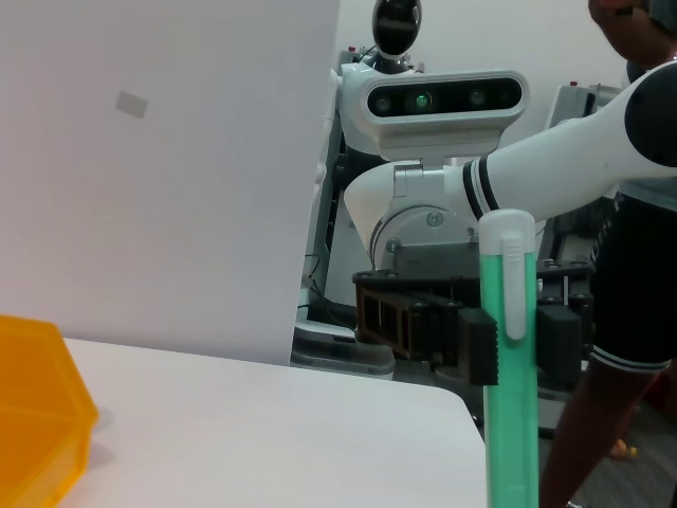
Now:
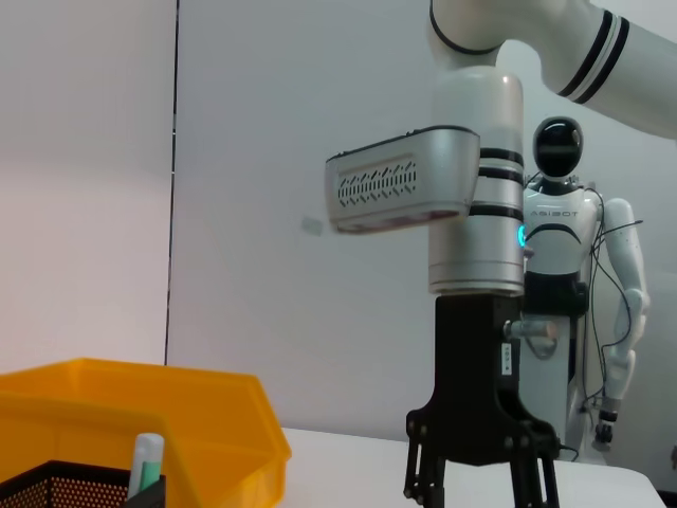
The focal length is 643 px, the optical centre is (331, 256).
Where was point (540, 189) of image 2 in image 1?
[373, 65]
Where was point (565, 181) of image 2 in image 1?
[398, 60]
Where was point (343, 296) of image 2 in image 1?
[167, 196]
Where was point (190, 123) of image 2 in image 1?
out of view
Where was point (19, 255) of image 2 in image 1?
out of view
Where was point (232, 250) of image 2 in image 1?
[22, 123]
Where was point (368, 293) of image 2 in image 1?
[199, 195]
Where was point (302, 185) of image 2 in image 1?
[120, 51]
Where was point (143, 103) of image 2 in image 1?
out of view
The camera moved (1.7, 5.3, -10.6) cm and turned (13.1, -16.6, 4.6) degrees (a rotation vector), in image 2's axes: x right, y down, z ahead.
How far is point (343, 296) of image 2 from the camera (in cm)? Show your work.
Same point in image 1: (167, 196)
Lens distortion: small
With the camera's turn undone = (167, 196) rotated by (-13.1, 16.6, -4.6) degrees = (359, 350)
Parallax in y = 350 - 296 = 54 px
Pixels from centre = 350 - 256 = 94 px
Depth = (focal length * move down - pixels from centre * move ahead) / parallax = (643 * 5.3 - 94 * (-10.6)) / 54 = (3407.9 - (-996.4)) / 54 = 4404.3 / 54 = 81.6 cm
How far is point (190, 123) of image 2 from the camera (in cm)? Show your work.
Same point in image 1: out of view, so can't triangulate
Depth ~ 87.3 cm
